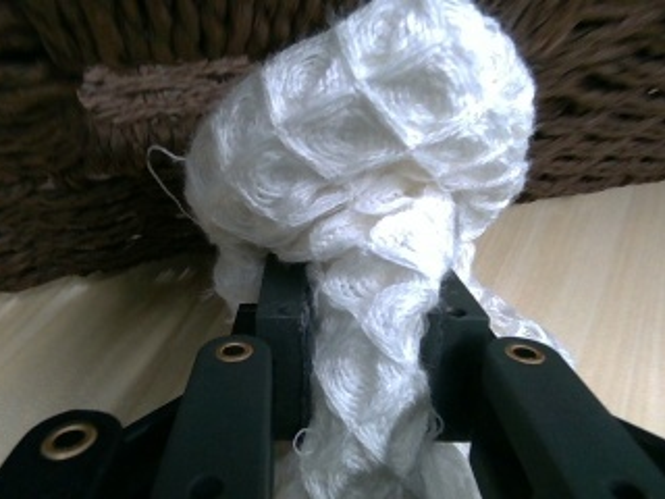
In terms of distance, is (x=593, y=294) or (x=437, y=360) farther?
(x=593, y=294)

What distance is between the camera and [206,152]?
0.075 m

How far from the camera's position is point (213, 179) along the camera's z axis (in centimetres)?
7.5

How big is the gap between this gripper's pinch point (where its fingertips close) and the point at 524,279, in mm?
92

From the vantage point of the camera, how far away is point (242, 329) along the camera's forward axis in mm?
82

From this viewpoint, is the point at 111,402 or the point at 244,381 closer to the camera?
the point at 244,381

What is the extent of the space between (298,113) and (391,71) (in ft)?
0.048

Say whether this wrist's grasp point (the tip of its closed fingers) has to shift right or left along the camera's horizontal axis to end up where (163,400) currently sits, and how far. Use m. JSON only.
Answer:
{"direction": "left", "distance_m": 0.055}

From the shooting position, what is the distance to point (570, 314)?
17.4cm

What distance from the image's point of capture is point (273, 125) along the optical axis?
2.66 inches

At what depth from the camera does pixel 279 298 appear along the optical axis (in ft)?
0.253

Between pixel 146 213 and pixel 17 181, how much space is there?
31 mm

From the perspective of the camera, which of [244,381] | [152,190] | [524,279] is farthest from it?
[524,279]

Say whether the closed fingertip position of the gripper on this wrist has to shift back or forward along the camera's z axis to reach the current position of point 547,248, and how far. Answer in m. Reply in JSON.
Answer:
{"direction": "forward", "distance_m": 0.069}

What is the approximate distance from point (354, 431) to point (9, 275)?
0.367 feet

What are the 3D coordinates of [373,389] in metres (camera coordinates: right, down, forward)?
(0.006, 0.022, 0.072)

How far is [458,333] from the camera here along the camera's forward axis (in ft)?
0.247

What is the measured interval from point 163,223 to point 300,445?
3.10 inches

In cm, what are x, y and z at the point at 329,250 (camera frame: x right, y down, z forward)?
(-0.1, 0.0, 7.6)

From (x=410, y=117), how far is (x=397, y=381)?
4.1 cm

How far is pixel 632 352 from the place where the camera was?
175mm

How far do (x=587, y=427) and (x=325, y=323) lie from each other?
0.039 m

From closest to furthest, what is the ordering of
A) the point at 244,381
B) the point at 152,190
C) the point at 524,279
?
the point at 244,381
the point at 152,190
the point at 524,279

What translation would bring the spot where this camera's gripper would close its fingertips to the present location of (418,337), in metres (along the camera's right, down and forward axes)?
(0.010, 0.007, -0.039)

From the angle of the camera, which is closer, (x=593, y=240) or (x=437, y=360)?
(x=437, y=360)

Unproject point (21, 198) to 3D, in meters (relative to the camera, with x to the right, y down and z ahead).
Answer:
(-0.073, -0.012, 0.102)

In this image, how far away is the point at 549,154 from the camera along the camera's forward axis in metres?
0.154
